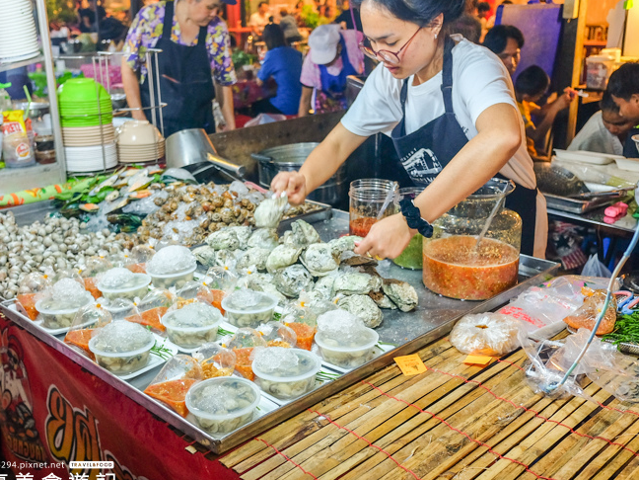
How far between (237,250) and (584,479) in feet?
4.54

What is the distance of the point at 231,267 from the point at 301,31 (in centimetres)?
506

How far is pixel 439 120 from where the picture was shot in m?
2.18

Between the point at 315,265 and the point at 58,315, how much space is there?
770 mm

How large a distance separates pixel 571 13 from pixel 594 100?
100cm

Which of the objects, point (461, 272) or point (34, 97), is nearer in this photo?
point (461, 272)

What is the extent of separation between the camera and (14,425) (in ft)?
7.18

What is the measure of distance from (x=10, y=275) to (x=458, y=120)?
1643 millimetres

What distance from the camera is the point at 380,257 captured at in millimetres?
1760

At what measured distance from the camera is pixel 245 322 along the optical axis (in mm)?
1716

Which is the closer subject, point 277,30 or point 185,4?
point 185,4

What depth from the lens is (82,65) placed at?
175 inches

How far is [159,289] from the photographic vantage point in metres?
1.83

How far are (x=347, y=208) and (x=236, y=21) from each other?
3.64 m

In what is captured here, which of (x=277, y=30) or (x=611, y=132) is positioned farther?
(x=277, y=30)

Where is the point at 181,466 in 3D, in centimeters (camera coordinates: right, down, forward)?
(-31, 50, 134)

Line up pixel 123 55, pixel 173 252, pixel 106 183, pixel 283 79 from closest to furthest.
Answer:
pixel 173 252
pixel 106 183
pixel 123 55
pixel 283 79

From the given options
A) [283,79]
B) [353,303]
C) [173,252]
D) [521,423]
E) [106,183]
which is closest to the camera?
[521,423]

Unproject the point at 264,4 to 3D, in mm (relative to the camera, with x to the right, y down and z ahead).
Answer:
(-592, -2539, 6579)

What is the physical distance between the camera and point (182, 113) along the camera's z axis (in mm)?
4821

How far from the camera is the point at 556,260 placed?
3.95 metres

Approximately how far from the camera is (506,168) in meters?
2.27

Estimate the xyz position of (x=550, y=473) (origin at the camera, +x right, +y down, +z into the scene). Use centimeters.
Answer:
(45, 46, 119)
